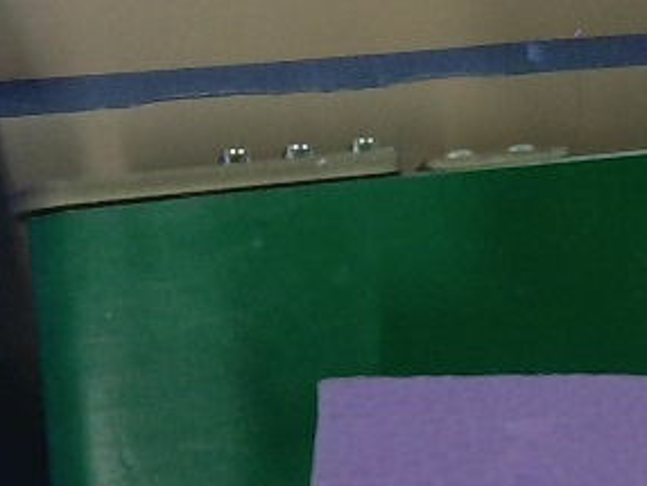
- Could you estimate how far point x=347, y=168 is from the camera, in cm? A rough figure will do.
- 23 centimeters
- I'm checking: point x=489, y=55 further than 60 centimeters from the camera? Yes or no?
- no
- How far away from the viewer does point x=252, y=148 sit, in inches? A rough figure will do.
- 12 inches
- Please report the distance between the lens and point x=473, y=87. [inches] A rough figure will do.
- 12 inches
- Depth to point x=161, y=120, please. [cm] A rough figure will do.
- 30 centimeters
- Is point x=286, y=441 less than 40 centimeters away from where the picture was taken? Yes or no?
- yes
